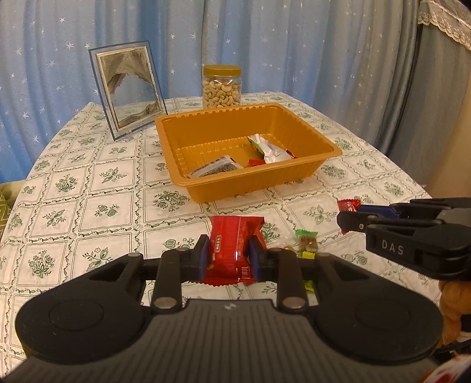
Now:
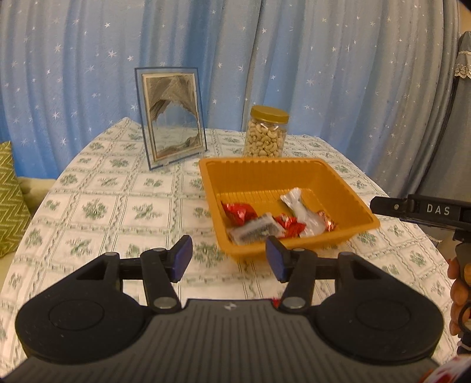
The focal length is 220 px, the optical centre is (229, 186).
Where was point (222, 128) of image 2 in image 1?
[183, 96]
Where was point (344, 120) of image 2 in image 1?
[306, 73]
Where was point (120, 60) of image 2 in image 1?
[78, 50]
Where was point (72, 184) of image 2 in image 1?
[45, 168]
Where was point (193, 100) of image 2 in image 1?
[148, 70]
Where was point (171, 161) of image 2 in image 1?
[133, 129]
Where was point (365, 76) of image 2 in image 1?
[322, 29]
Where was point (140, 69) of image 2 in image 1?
[94, 49]
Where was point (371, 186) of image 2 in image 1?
[336, 127]
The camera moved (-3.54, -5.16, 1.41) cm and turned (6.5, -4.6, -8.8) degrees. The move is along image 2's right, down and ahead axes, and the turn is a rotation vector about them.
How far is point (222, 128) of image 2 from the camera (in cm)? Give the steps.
Same point in image 1: (183, 96)
Lens distortion: too large to triangulate
Estimated depth ≈ 76.8 cm
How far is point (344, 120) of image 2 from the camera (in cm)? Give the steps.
Same point in image 1: (306, 73)
Lens distortion: too large to triangulate
Estimated depth ≈ 88.9 cm
